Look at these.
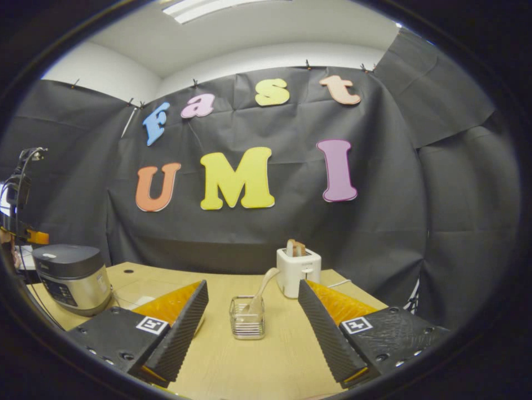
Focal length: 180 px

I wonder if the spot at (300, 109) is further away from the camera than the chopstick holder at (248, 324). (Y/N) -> Y
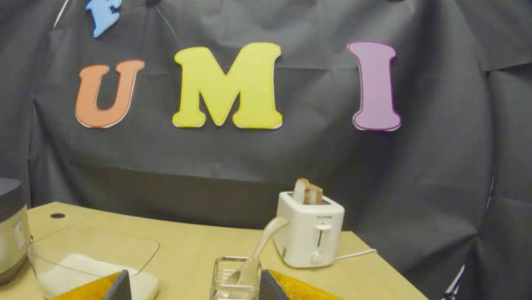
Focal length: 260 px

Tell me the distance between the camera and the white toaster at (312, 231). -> 0.528 metres
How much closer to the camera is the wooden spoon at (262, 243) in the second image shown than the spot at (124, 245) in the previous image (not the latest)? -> 0.432 metres
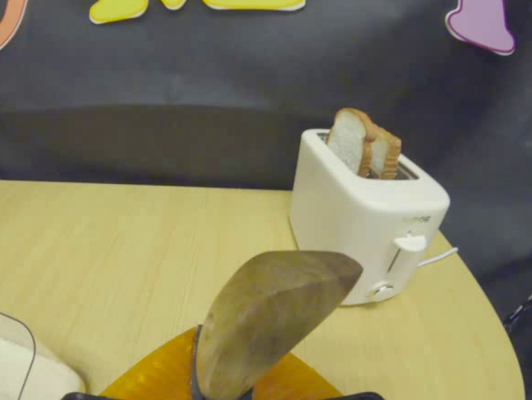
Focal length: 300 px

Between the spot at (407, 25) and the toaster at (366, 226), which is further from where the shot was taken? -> The spot at (407, 25)
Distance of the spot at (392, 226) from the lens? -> 0.261 metres
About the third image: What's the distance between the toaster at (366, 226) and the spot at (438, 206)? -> 0.080 metres
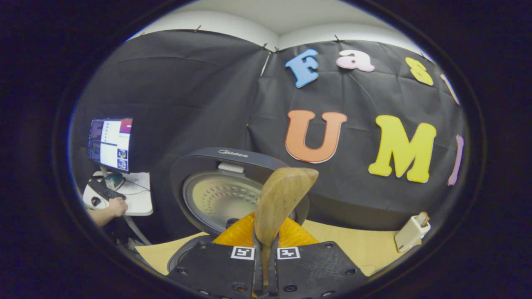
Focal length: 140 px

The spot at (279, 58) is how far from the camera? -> 0.782 metres
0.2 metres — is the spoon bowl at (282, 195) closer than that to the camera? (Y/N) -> Y
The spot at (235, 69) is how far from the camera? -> 0.767 metres
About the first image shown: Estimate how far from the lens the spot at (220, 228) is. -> 0.787 metres
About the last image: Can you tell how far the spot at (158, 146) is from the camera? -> 0.791 metres
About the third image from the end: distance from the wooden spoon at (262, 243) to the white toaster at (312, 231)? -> 0.164 metres
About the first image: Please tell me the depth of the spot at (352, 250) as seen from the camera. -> 0.729 metres
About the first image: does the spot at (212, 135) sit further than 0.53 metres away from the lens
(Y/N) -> Y
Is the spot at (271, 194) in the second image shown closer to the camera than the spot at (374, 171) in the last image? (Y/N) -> N
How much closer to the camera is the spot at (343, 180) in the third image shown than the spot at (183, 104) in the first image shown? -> 0.703 metres
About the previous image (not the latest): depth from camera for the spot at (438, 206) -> 0.260 metres
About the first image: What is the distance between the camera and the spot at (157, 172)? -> 0.888 metres
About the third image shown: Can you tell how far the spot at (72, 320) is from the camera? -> 0.252 metres
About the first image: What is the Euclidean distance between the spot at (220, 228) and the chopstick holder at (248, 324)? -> 0.547 metres
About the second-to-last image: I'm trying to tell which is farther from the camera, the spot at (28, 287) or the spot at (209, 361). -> The spot at (28, 287)
